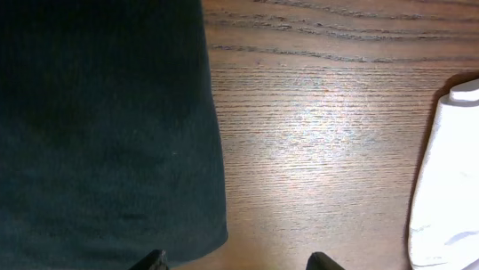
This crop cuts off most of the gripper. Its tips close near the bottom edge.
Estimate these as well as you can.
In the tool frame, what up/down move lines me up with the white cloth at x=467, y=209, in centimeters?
5.2 centimetres down

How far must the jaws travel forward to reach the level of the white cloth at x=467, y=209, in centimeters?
10.8 centimetres

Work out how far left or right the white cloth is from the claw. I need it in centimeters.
17.1 centimetres to the right

